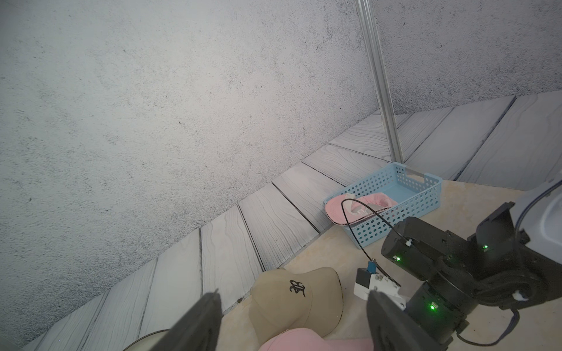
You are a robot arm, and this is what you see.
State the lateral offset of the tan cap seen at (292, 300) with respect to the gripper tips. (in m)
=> 0.011 m to the right
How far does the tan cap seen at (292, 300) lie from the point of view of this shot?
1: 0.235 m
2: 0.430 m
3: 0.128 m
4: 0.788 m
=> 2
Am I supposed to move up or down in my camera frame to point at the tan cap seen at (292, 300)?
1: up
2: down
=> 2
